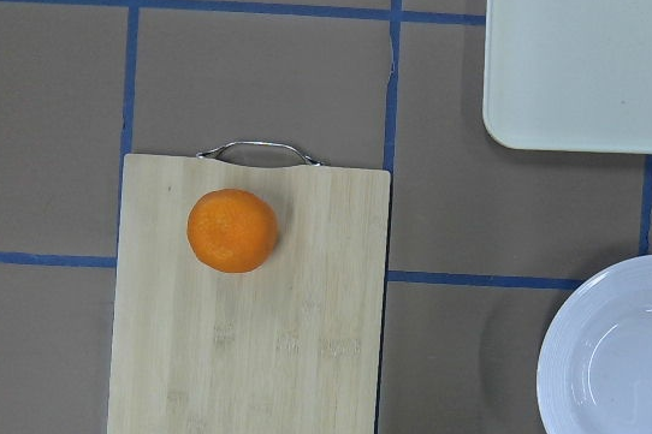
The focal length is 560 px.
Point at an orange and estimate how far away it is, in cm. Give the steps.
Pixel: (232, 230)
Opposite edges: (187, 231), (278, 231)
Apparent size = 278 − 187 = 91 px
Real size ≈ 7.4 cm
Distance = focal length × real size / apparent size = 560 × 7.4 / 91 = 45.5 cm
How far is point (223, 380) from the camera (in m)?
0.513
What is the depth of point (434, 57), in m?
0.518
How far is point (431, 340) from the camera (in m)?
0.524
